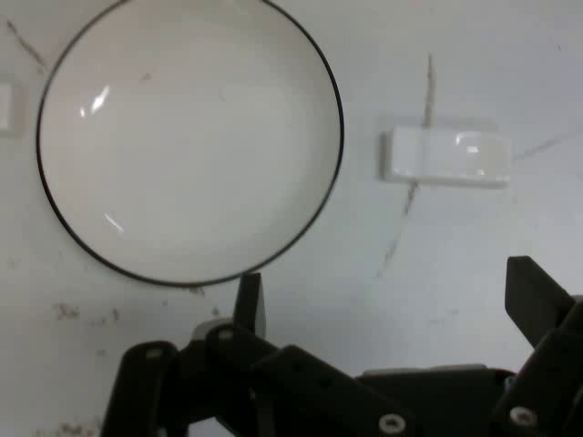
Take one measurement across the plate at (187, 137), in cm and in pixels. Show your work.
Actual size ≈ 20.4 cm
Edges: (37, 143), (342, 143)
Apparent size = 342 − 37 = 305 px
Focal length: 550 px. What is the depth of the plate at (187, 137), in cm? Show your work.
Distance from the camera = focal length × actual size / apparent size = 550 × 20.4 / 305 = 36.8 cm
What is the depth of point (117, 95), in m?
0.386
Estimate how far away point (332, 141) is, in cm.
37.4
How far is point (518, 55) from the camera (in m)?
0.399
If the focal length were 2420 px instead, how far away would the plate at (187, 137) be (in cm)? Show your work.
Distance from the camera = focal length × actual size / apparent size = 2420 × 20.4 / 305 = 161.9 cm
